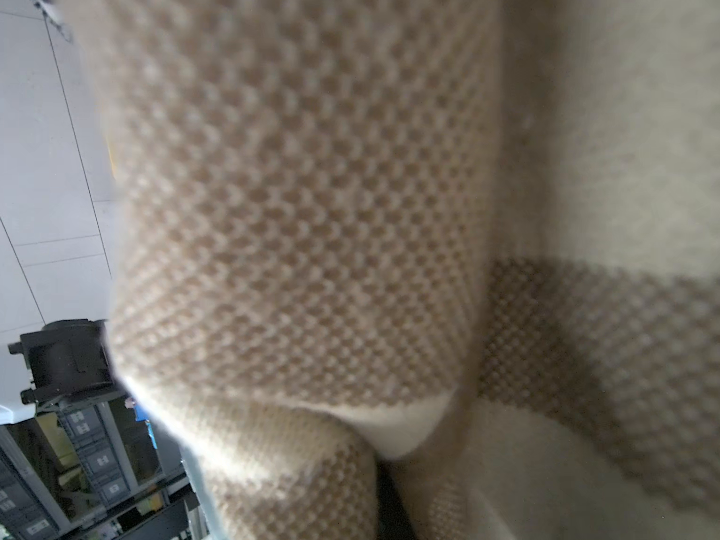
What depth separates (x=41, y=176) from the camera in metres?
0.52

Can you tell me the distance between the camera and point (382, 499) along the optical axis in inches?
2.50

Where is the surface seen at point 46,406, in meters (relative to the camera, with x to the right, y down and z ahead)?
(-0.331, 0.134, 0.307)

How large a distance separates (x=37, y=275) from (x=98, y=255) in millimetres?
102

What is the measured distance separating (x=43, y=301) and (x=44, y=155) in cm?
27.0

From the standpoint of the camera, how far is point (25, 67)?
1.496 feet

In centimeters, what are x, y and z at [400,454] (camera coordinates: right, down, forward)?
(0.8, 3.4, 6.1)

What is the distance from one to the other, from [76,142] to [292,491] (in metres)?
0.72

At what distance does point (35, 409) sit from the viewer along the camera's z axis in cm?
29.8

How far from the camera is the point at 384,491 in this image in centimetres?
6.4

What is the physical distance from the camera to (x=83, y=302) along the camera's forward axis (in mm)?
639

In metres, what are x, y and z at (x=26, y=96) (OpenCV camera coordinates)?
(-0.521, -0.252, 0.468)

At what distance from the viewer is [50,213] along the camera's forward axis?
54.2 cm

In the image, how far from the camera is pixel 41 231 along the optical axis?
543 millimetres

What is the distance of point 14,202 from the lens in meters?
0.50
